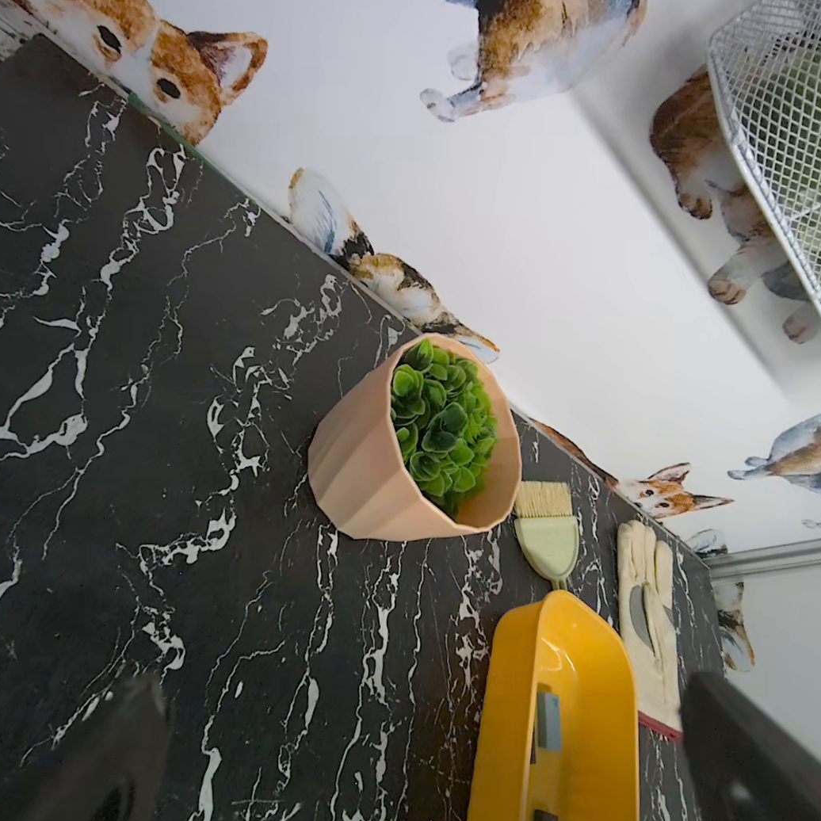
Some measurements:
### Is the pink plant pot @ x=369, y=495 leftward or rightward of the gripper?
left

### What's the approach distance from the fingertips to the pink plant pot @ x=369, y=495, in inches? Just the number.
9

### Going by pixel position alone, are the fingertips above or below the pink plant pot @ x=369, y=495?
below

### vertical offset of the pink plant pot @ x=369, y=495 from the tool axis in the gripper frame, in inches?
5 down

